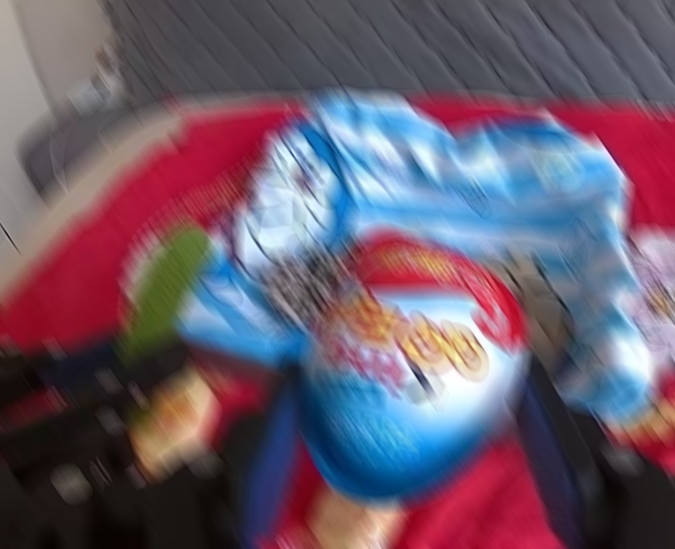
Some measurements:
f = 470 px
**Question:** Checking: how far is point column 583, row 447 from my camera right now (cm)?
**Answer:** Around 7.2cm.

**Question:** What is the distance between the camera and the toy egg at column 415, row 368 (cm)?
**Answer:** Around 8.9cm.

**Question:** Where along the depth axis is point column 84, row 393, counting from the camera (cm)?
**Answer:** Around 14.3cm.

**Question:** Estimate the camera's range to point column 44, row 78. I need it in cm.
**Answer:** Around 131.0cm.

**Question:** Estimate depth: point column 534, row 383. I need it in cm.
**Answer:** Around 9.4cm.

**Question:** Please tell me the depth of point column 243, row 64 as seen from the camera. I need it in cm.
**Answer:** Around 68.9cm.

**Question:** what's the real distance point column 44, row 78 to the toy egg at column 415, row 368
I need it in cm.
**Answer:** Around 178.0cm.

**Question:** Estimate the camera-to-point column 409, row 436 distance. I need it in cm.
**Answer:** Around 8.9cm.

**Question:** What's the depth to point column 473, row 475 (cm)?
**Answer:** Around 23.4cm.

